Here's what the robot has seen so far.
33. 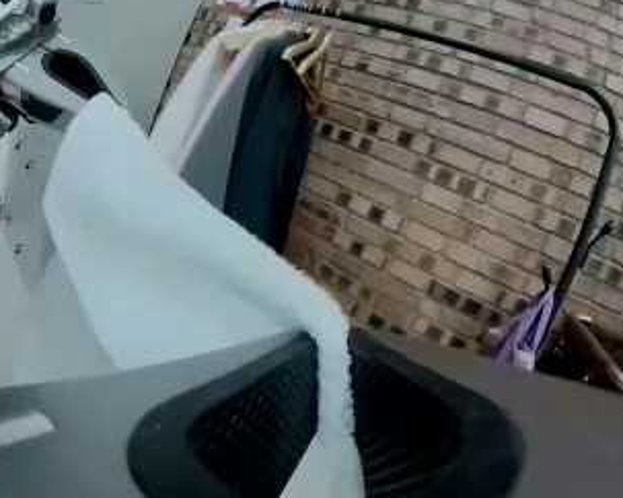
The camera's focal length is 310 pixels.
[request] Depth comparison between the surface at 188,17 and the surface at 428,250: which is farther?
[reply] The surface at 188,17.
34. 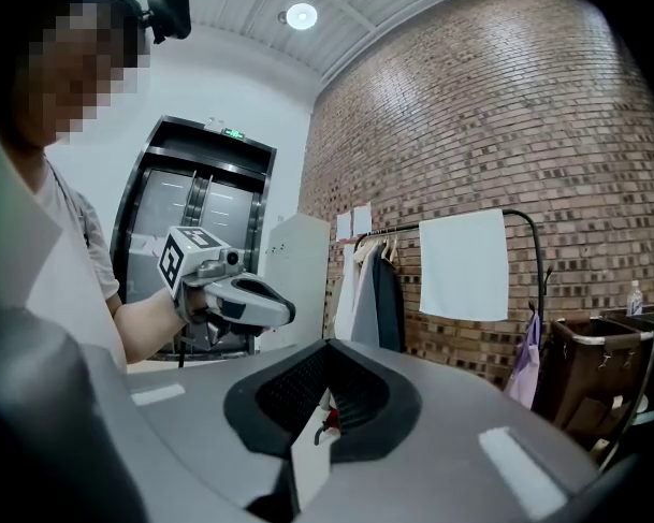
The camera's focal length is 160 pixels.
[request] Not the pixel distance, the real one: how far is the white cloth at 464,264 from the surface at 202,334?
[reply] About 90.5 centimeters.
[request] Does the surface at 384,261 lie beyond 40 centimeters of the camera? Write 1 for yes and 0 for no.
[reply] 1
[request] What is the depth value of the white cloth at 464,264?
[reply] About 60.5 centimeters.
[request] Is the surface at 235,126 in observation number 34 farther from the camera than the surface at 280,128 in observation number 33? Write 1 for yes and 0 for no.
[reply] 1
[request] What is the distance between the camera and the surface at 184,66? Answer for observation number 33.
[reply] About 124.5 centimeters.
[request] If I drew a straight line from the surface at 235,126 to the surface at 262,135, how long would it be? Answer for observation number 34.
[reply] About 49.5 centimeters.
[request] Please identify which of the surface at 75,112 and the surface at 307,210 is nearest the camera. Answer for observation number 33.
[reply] The surface at 75,112.
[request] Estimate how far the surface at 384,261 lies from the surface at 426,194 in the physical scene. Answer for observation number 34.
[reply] About 64.4 centimeters.
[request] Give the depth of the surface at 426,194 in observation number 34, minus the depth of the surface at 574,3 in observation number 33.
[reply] 45.6 centimeters.
